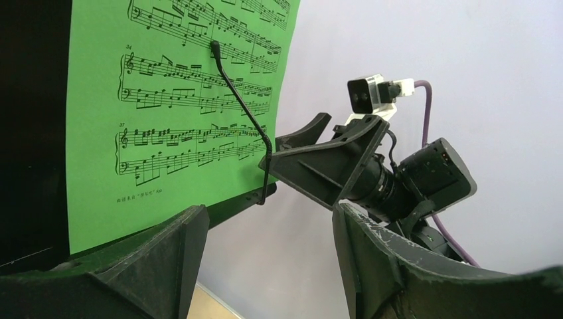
<question>The upright page at (172, 100) or pixel (333, 51): which one is farther away from the camera? Answer can't see it if you can't see it.</question>
<answer>I think pixel (333, 51).</answer>
<question>Find the distance between pixel (429, 82) and the camera.</question>
<answer>Close to 0.473 m.</answer>
